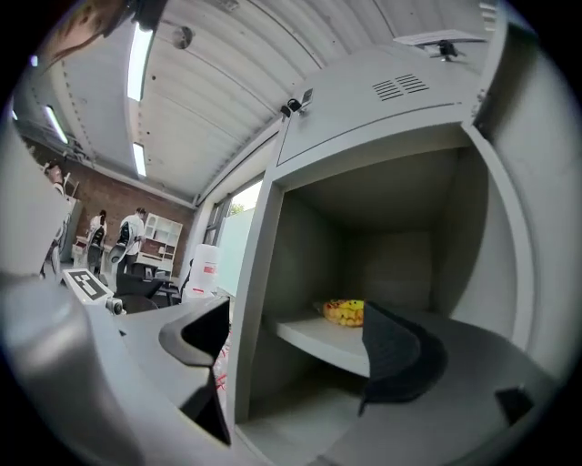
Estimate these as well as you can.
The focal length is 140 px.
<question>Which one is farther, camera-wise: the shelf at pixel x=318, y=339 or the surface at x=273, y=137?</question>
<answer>The surface at x=273, y=137 sits farther back.</answer>
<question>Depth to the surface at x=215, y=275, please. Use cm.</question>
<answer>The surface at x=215, y=275 sits about 122.7 cm away.</answer>
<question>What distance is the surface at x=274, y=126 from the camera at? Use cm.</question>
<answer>About 131.7 cm from the camera.</answer>
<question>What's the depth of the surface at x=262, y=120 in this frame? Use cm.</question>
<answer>Depth: 145.3 cm.</answer>
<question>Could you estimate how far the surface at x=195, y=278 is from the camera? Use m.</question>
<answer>Roughly 1.103 m.</answer>
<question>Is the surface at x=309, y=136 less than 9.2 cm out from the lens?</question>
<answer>nope</answer>
